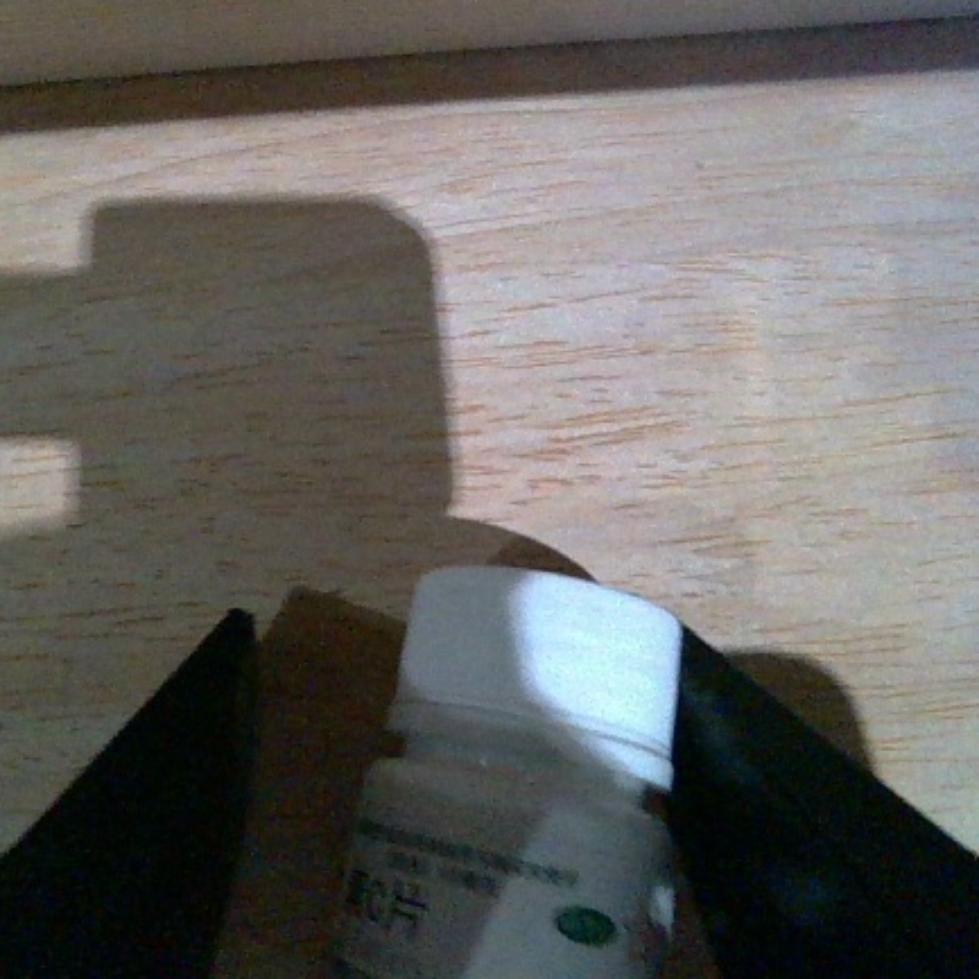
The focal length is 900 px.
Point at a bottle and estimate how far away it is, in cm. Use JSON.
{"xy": [509, 842], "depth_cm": 7.5}
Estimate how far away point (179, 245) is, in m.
0.12
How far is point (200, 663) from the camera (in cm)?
8.8
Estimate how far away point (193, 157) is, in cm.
12.8
